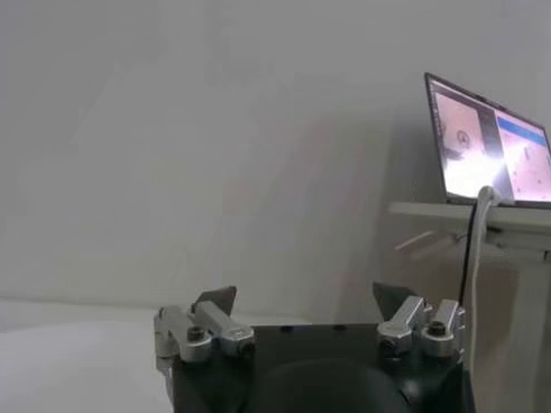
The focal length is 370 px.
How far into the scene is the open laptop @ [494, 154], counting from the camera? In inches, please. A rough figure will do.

27

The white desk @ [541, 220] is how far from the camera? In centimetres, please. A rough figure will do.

37

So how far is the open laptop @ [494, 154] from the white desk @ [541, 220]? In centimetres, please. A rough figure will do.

36

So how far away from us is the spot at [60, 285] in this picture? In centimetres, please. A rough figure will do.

53

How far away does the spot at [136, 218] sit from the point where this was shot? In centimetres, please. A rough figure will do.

56

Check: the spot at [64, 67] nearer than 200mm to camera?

No.

